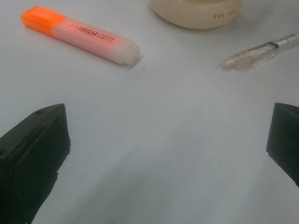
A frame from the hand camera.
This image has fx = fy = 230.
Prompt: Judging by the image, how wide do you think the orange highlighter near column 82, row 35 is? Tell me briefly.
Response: To grasp the orange highlighter near column 82, row 35, the gripper must open about 0.9 inches.

